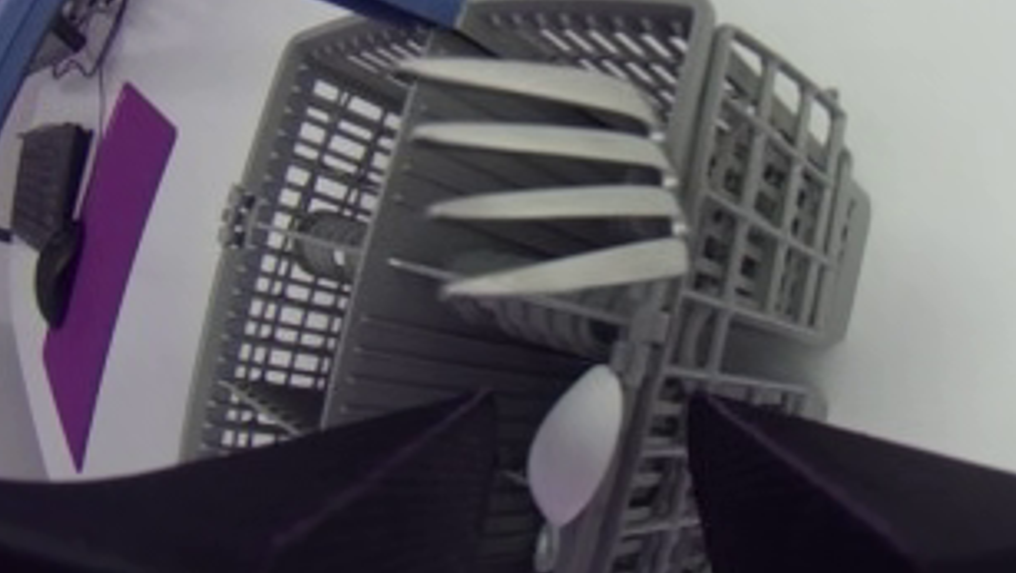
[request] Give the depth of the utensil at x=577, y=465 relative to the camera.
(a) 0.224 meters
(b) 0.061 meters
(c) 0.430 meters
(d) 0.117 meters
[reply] d
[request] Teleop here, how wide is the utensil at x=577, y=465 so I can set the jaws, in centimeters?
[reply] 1.3 centimeters.
